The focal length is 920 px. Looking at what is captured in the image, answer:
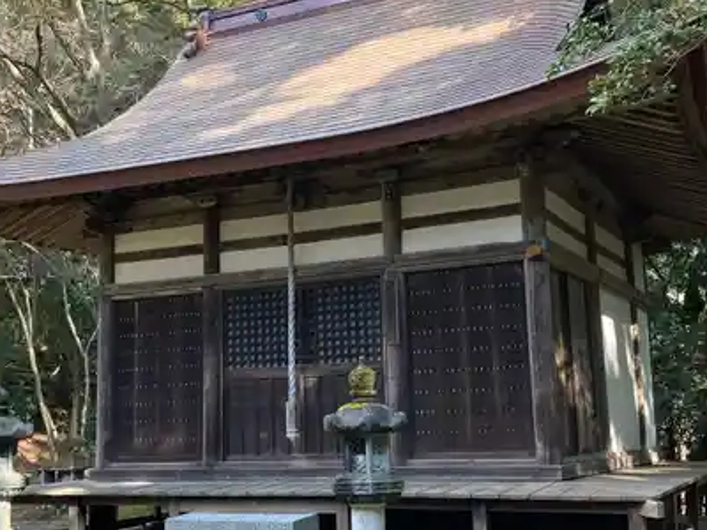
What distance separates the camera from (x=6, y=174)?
26.1 feet

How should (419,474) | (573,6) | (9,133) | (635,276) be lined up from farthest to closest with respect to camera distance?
(9,133) > (635,276) > (573,6) > (419,474)

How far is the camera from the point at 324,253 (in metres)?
7.66

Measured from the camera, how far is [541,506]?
5.91m

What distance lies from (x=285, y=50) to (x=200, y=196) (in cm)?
270

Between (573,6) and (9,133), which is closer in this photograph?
(573,6)

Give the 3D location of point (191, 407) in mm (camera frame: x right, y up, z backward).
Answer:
(-1419, -1248, -7991)

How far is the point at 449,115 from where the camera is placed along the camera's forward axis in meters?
6.14

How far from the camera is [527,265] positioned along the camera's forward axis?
22.4 feet

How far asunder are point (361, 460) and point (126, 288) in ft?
13.1

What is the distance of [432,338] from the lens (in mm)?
7155

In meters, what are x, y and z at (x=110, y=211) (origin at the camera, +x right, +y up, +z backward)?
(-2.24, 0.50, -8.41)

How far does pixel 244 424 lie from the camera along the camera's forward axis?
7.73 meters

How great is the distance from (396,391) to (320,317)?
95 centimetres

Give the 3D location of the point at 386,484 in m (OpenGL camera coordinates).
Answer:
(0.18, -1.20, -4.99)

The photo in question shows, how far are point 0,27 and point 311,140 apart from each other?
295 inches

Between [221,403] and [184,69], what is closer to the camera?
[221,403]

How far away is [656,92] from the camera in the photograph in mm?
5443

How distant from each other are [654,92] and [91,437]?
10.6 m

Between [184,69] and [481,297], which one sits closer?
[481,297]

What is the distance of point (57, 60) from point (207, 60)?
395 cm

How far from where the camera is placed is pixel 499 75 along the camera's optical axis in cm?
711

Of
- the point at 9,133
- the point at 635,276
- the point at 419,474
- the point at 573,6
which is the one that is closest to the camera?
the point at 419,474
